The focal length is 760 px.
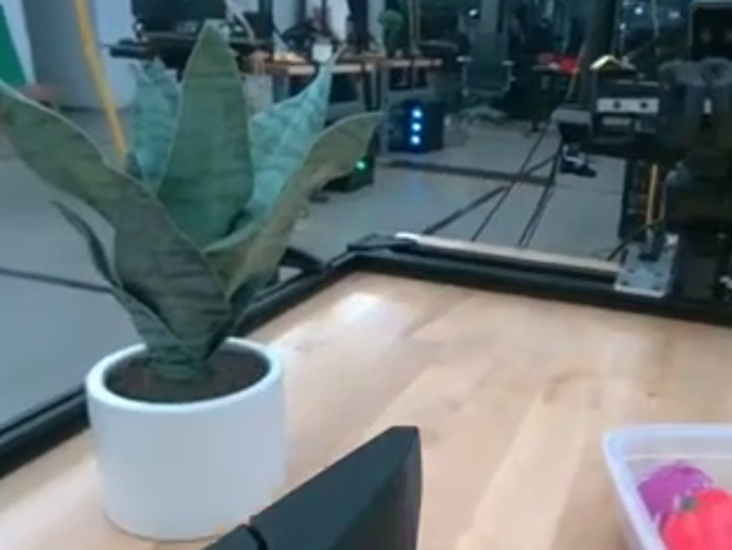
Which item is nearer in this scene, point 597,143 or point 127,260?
point 127,260

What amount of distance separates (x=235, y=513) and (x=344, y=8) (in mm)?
4439

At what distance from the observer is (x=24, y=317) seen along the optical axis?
9.267ft

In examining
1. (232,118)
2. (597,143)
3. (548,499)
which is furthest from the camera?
(597,143)

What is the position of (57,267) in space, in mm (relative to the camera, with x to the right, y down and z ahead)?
(-1198, -17, 3317)

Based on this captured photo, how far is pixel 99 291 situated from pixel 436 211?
1.529m

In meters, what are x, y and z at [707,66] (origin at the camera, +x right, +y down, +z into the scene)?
(0.251, -0.156, 0.535)

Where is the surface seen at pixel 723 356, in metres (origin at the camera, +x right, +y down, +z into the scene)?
(0.305, 0.069, 0.603)

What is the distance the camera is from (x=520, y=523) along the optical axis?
1.290ft

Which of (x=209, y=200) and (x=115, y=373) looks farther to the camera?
(x=115, y=373)

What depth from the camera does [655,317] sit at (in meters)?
0.697

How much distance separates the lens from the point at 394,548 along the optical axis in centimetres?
8.8

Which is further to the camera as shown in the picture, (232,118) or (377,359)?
(377,359)

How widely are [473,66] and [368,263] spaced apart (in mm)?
4295

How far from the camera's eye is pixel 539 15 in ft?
15.381

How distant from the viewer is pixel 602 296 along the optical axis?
0.725 meters

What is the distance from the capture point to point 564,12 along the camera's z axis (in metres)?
4.649

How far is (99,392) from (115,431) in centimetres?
2.1

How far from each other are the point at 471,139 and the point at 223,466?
4.648 m

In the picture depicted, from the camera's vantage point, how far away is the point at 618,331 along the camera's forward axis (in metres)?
0.657

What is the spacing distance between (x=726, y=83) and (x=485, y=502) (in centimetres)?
33.1

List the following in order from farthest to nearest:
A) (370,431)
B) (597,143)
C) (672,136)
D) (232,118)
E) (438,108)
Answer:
(438,108) > (597,143) > (672,136) > (370,431) > (232,118)

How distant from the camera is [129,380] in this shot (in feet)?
1.380
